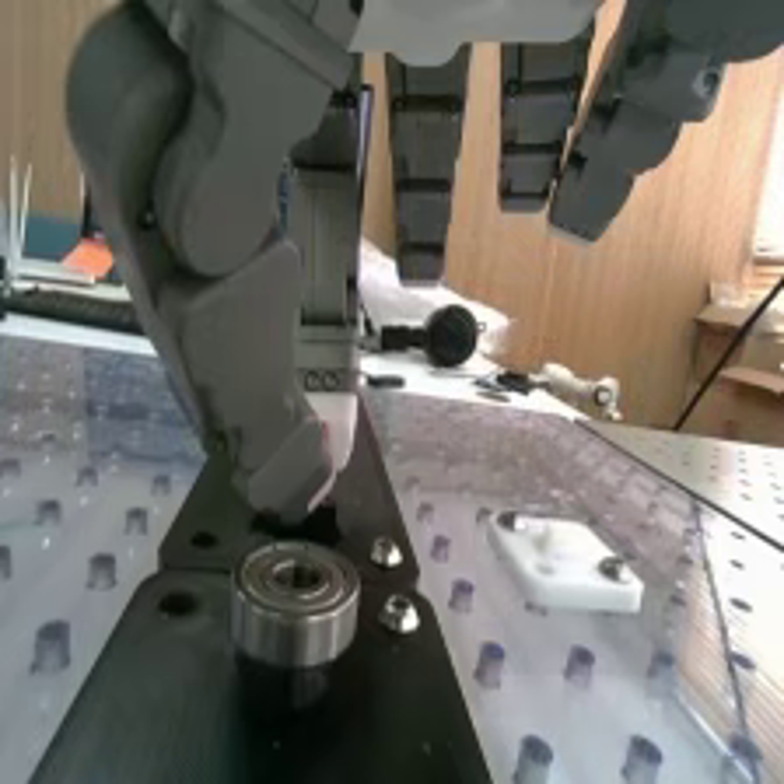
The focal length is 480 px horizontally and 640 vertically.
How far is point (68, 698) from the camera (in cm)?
9.0
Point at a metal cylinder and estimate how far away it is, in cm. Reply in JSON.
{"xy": [295, 607], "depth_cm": 8.1}
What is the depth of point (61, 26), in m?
2.345
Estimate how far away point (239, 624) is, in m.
0.082
